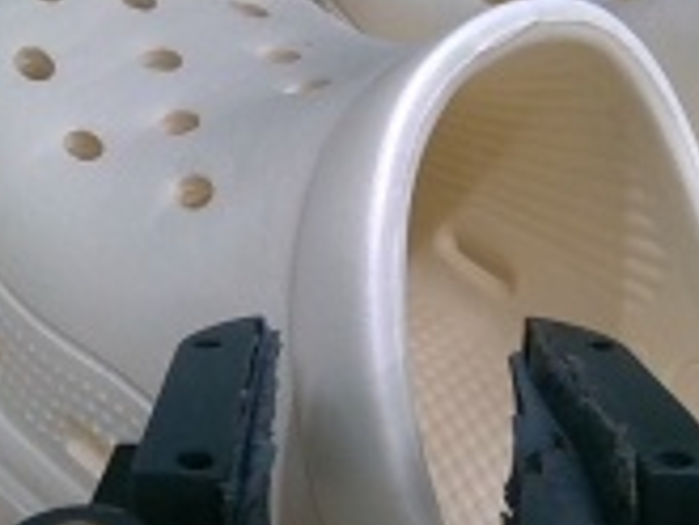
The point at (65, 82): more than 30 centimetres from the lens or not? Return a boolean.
False
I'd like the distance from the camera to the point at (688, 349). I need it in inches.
5.9 inches
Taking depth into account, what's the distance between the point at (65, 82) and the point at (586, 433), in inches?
4.4 inches
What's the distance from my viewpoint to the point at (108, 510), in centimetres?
7.0 centimetres
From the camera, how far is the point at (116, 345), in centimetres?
12.2 centimetres
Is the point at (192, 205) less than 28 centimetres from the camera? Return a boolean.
True
